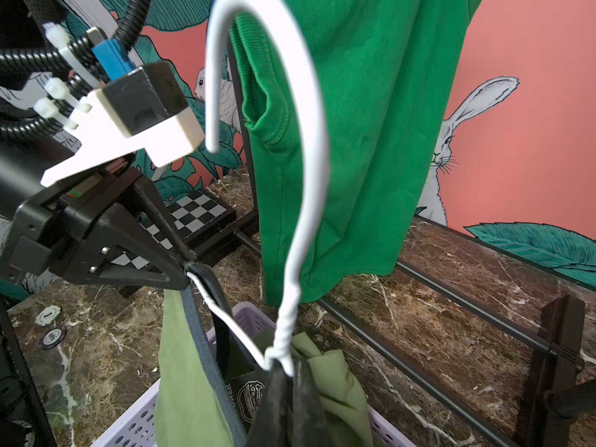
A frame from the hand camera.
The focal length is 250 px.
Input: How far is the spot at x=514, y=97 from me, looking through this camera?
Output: Roughly 449 millimeters.
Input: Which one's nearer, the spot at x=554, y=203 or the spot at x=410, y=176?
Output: The spot at x=410, y=176 is the nearer one.
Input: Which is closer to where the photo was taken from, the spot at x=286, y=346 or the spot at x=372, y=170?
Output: Pretty sure it's the spot at x=286, y=346.
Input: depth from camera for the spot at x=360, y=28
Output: 240 millimeters or so.
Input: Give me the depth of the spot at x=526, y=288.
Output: Around 481 millimeters.
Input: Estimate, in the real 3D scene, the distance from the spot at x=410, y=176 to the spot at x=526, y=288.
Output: Roughly 321 millimeters in a straight line.
